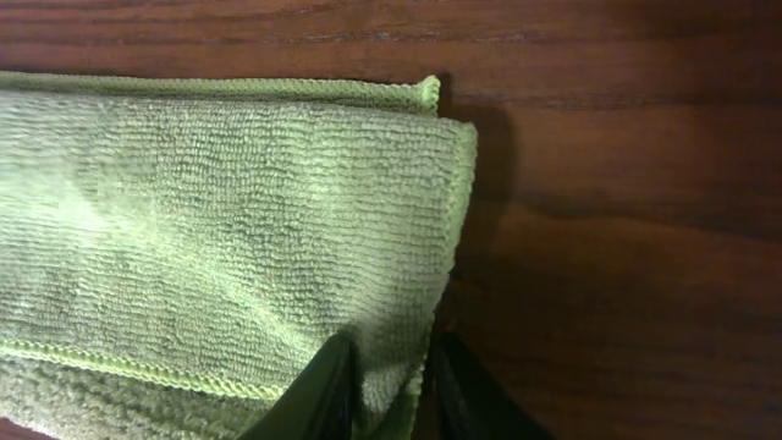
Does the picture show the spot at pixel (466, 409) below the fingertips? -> yes
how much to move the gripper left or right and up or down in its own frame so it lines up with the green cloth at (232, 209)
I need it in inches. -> 1.5 inches left and 1.2 inches up
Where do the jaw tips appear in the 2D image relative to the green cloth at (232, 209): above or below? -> below
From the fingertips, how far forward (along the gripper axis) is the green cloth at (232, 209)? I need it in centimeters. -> about 2.0 centimeters
